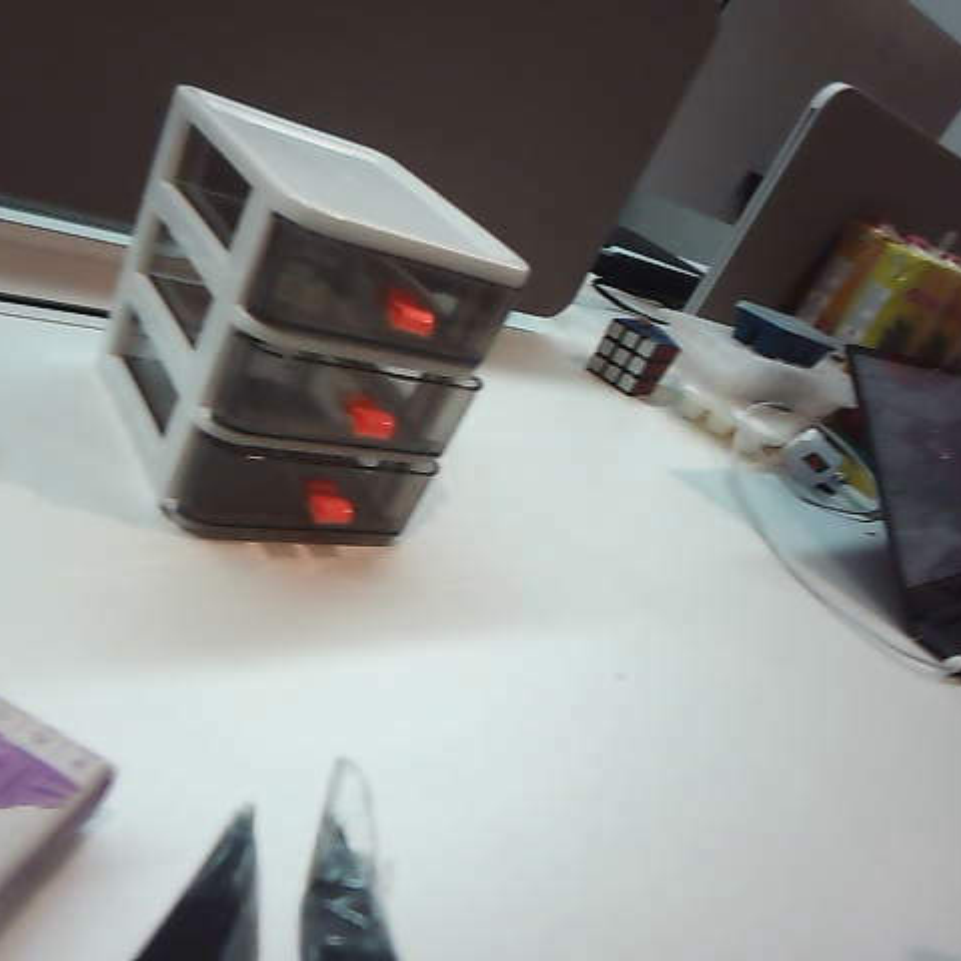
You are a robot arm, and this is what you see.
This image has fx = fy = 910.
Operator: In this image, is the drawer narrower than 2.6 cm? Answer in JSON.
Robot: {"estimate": false}
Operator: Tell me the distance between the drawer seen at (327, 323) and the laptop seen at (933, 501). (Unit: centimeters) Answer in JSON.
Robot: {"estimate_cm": 57.9}
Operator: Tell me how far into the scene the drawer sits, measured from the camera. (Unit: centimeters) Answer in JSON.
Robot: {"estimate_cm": 39.3}
